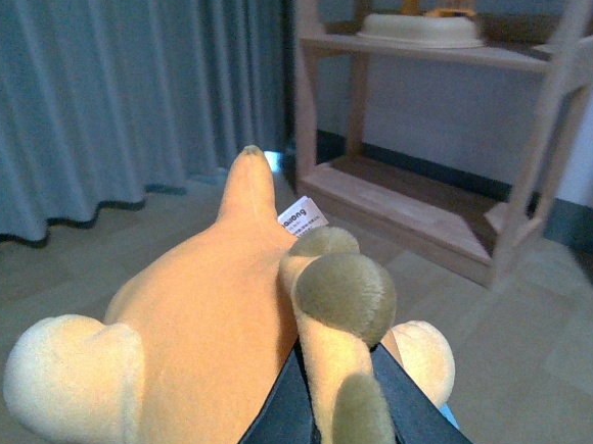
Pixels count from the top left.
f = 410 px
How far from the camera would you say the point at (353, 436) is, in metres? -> approximately 0.062 metres
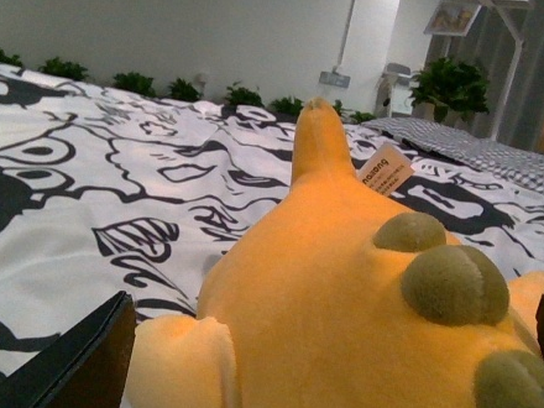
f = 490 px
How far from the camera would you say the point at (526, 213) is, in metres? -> approximately 0.822 metres
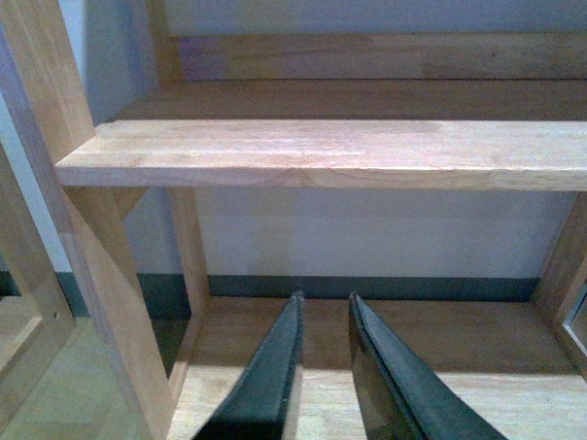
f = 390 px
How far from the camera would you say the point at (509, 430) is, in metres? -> approximately 0.520 metres
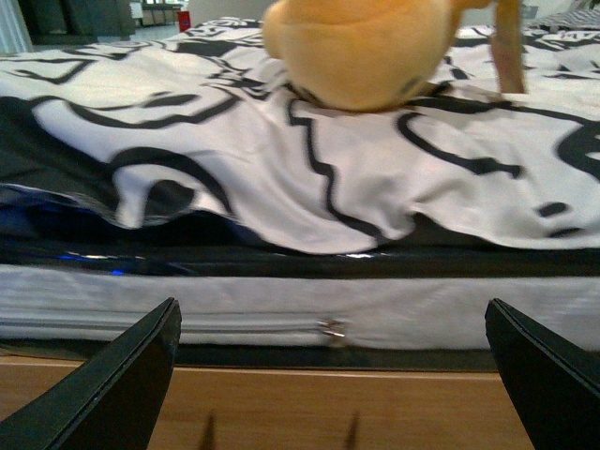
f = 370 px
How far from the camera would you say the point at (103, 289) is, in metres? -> approximately 0.220 metres
